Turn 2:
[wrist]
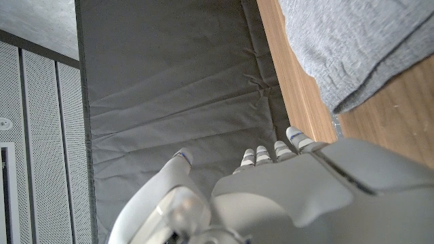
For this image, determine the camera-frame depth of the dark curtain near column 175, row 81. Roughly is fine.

568 mm

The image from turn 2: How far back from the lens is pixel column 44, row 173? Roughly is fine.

1088 mm

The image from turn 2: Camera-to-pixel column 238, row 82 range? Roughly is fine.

510 mm

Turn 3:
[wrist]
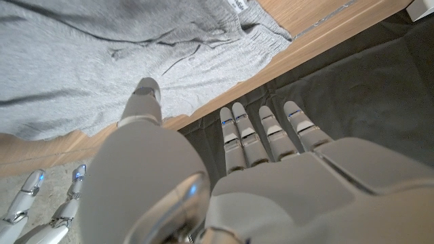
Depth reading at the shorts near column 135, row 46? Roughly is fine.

208 mm

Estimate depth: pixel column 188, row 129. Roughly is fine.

913 mm

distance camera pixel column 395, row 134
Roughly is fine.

469 mm

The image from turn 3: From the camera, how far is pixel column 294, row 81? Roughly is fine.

601 mm

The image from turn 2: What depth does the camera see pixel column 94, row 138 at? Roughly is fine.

642 mm

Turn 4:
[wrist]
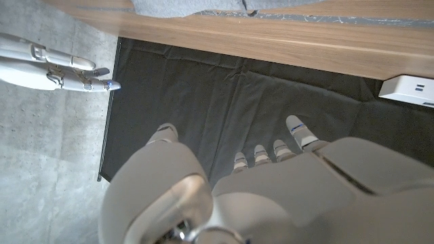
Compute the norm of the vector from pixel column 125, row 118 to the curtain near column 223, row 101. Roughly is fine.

606 mm

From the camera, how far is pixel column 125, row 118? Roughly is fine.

865 mm

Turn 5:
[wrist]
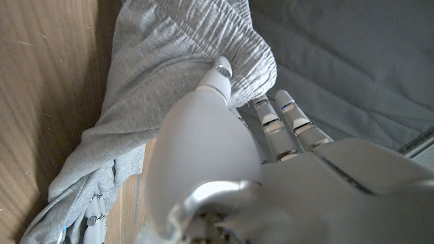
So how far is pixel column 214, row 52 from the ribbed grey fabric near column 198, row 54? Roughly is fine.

16 mm

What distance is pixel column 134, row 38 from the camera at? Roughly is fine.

151 mm

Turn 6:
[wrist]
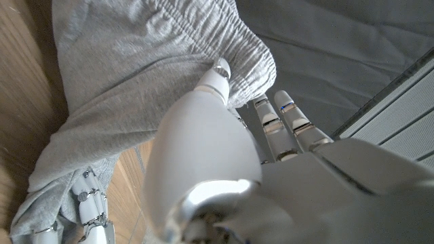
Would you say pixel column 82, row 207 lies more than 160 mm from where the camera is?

yes

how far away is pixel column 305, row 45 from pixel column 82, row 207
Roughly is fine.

634 mm

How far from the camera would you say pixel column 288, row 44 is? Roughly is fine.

464 mm

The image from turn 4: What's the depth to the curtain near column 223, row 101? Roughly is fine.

624 mm

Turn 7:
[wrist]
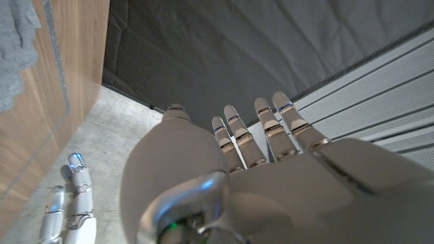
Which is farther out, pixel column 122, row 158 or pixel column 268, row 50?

pixel column 122, row 158

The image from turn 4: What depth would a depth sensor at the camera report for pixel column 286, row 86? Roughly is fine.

536 mm

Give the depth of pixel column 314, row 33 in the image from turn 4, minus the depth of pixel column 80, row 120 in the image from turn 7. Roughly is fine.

-380 mm

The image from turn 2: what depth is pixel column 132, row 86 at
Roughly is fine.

616 mm

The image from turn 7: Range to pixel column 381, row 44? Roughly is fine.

499 mm

